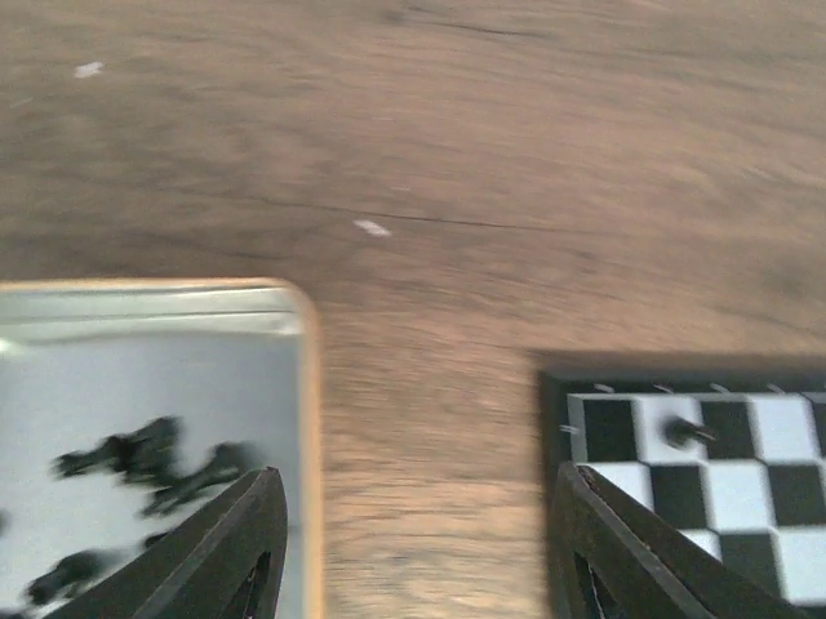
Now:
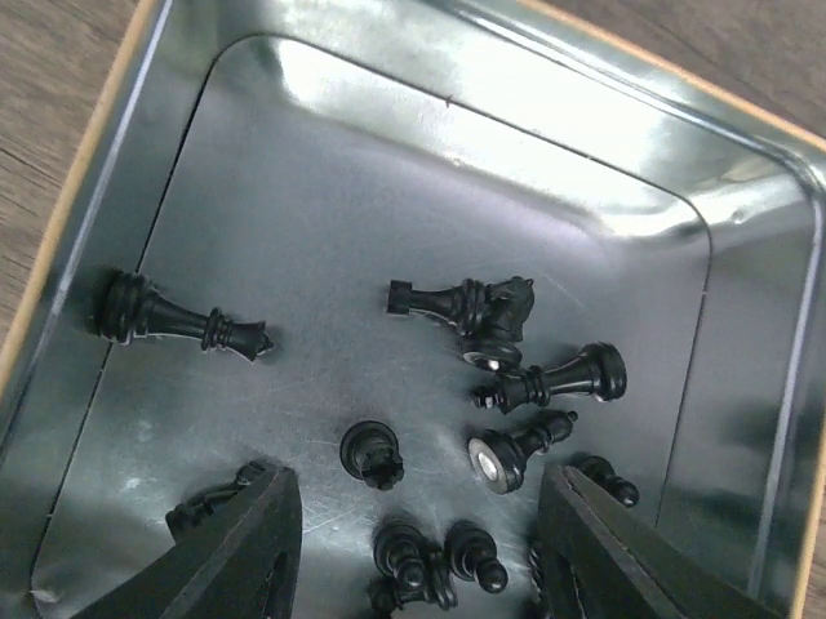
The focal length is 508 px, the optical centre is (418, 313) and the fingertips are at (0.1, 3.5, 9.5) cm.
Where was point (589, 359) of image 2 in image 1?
[222, 455]
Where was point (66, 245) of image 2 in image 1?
out of view
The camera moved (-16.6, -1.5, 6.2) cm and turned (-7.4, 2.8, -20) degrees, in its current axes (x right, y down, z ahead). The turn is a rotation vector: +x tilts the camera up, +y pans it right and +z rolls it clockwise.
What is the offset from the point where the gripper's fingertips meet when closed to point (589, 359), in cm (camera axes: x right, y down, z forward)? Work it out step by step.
In image 1: (222, 455)
Lens distortion: small
With the camera's turn undone = (222, 455) rotated by (7.4, -2.8, 20) degrees = (171, 311)
Parallax in x = 171 - 589 = -418 px
Pixels from centre = 171 - 418 = -247 px
Depth = (focal length * move right - pixels from centre * move ahead) / parallax = (508 * (-16.6) - (-247) * 6.2) / (-418) = (-8432.8 - (-1531.4)) / (-418) = -6901.4 / (-418) = 16.5 cm
Right of the camera = (x - centre x) * depth / focal length = (589 - 418) * 16.5 / 508 = 5.6 cm
Down from the camera = (y - centre y) * depth / focal length = (359 - 313) * 16.5 / 508 = 1.5 cm
Offset = (right, down, depth) - fingertips = (5.6, 1.5, 16.5) - (0.1, 3.5, 9.5) = (5.5, -2.0, 7.0) cm
Would closing now pinch that exact spot? no
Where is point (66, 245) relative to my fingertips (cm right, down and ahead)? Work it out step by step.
In image 1: out of view, so can't triangulate
Estimated depth ≈ 9.5 cm
Right of the camera = (x - centre x) * depth / focal length = (66 - 418) * 9.5 / 508 = -6.6 cm
Down from the camera = (y - centre y) * depth / focal length = (245 - 313) * 9.5 / 508 = -1.3 cm
Offset = (right, down, depth) - fingertips = (-6.6, -1.3, 9.5) - (0.1, 3.5, 9.5) = (-6.7, -4.8, 0.0) cm
Would closing now pinch that exact spot? no
